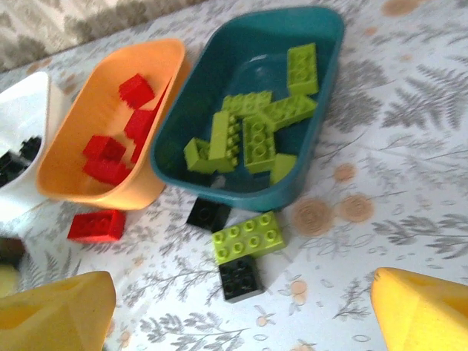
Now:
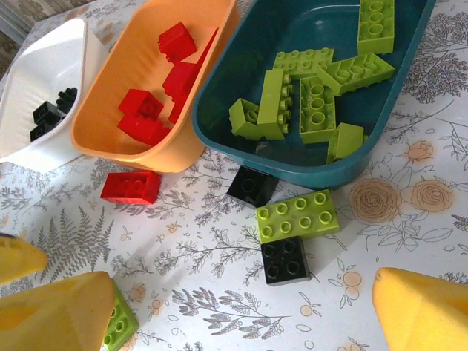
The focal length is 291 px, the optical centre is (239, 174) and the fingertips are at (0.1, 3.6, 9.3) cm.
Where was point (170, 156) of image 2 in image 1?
[134, 193]
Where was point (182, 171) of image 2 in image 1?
[145, 207]
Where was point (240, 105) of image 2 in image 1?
[194, 144]
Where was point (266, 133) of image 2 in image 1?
[218, 167]
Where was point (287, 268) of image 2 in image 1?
[241, 283]
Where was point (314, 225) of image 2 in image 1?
[262, 243]
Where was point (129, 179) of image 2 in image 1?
[95, 219]
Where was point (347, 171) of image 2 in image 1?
[284, 193]
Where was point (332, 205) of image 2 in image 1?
[276, 224]
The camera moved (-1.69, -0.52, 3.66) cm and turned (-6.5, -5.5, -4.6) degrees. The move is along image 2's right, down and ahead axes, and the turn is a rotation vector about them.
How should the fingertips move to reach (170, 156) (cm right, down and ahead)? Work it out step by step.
Match in image 1: (134, 193)
Lens distortion: small
Without the rotation = (134, 193) rotated by (6.5, 5.5, 4.6) degrees = (165, 153)
Disparity in x = 165 - 170 = -5 px, too small to triangulate
Depth: about 28.3 cm
Right of the camera = (x - centre x) * depth / focal length = (170 - 239) * 28.3 / 291 = -6.7 cm
Down from the camera = (y - centre y) * depth / focal length = (156 - 174) * 28.3 / 291 = -1.8 cm
Offset = (right, down, depth) - fingertips = (-6.7, -1.8, 28.3) - (0.1, 3.6, 9.3) = (-6.8, -5.4, 19.0) cm
Between the fingers? no
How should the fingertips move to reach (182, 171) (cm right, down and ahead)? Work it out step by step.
Match in image 1: (145, 207)
Lens distortion: small
Without the rotation = (145, 207) rotated by (6.5, 5.5, 4.6) degrees = (174, 167)
Disparity in x = 174 - 182 = -8 px, too small to triangulate
Depth: about 32.6 cm
Right of the camera = (x - centre x) * depth / focal length = (182 - 239) * 32.6 / 291 = -6.4 cm
Down from the camera = (y - centre y) * depth / focal length = (171 - 174) * 32.6 / 291 = -0.3 cm
Offset = (right, down, depth) - fingertips = (-6.4, -0.3, 32.6) - (0.1, 3.6, 9.3) = (-6.5, -3.9, 23.3) cm
Between the fingers? no
